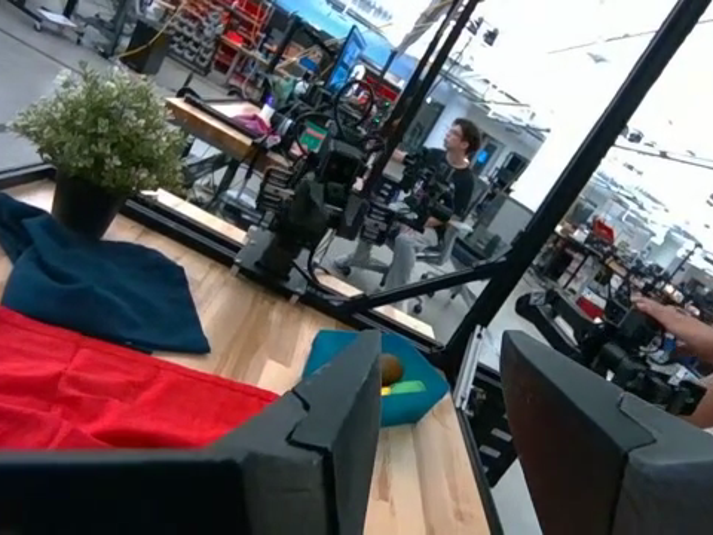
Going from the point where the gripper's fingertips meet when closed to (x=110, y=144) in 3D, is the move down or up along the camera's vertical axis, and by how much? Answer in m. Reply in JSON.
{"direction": "up", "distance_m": 0.164}

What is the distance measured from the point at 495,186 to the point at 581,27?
155.6 centimetres

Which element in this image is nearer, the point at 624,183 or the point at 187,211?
the point at 187,211

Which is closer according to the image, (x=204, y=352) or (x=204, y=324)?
(x=204, y=352)

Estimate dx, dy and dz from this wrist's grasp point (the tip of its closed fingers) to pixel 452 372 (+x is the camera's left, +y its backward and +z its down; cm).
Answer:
(-15.7, -77.2, 17.4)

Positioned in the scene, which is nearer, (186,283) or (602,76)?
(186,283)

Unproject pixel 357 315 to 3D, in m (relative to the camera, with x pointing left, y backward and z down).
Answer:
(-0.003, -0.880, 0.088)

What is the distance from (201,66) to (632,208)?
14.167 ft

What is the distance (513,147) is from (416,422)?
13.856ft

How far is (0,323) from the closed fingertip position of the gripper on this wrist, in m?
0.52

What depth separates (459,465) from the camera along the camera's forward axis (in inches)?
25.42

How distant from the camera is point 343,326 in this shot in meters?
0.85

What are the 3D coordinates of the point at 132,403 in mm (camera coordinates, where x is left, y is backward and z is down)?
(206, -467, 126)

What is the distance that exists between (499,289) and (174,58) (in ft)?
16.00

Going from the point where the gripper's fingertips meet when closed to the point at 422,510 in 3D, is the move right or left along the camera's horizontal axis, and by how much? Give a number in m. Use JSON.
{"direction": "right", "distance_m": 0.054}

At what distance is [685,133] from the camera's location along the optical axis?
4108mm

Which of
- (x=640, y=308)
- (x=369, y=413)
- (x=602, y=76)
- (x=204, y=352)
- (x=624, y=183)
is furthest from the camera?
(x=624, y=183)

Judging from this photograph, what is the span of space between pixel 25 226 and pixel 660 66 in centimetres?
88.1

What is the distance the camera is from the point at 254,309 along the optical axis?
747mm

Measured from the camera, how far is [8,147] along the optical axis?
274.3cm

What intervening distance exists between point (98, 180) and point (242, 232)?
37.1 cm

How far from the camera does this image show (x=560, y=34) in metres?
4.15

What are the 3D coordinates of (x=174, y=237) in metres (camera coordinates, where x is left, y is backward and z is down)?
(0.294, -0.819, -0.050)

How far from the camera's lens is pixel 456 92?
4.67 meters

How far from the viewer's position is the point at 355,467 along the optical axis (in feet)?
0.25

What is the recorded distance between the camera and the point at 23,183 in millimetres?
728

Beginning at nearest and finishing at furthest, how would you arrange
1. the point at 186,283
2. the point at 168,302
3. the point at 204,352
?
the point at 204,352
the point at 168,302
the point at 186,283
